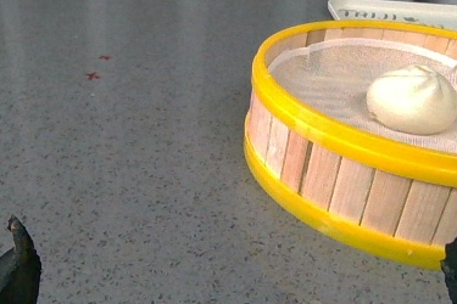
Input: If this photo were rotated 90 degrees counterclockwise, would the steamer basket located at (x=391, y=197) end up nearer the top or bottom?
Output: top
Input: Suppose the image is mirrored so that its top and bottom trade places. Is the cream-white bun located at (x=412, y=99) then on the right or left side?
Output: right
